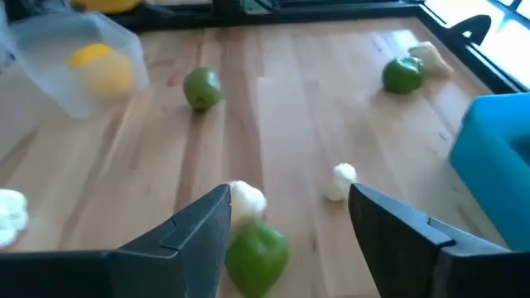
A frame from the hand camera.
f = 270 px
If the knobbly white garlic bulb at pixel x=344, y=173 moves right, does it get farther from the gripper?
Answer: yes
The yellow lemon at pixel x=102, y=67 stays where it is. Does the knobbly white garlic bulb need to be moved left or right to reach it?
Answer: left
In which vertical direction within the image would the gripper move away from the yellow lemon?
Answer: down
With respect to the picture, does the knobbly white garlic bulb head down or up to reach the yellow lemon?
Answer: up
